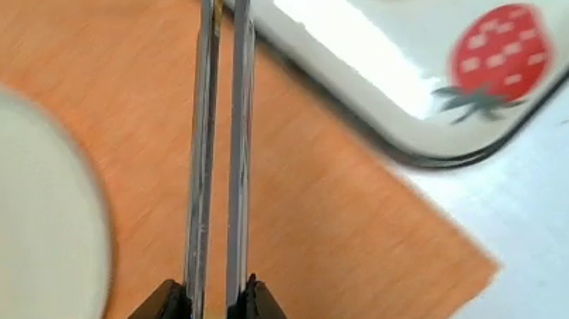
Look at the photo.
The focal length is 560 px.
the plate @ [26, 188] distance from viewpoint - 33.0 cm
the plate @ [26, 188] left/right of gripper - left
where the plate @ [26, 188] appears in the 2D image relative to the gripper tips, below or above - above
